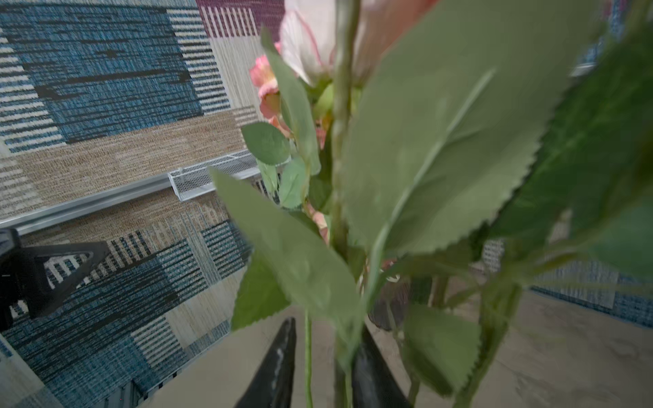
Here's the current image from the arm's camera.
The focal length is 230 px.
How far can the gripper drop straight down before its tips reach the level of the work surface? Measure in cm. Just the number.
33.9
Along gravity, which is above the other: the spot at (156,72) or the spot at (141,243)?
spot at (156,72)
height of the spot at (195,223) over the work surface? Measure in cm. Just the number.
27.2
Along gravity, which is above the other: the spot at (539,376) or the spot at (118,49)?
spot at (118,49)
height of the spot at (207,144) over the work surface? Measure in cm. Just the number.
43.7
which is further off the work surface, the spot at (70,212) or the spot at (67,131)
spot at (67,131)
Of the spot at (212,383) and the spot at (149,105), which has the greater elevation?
spot at (149,105)
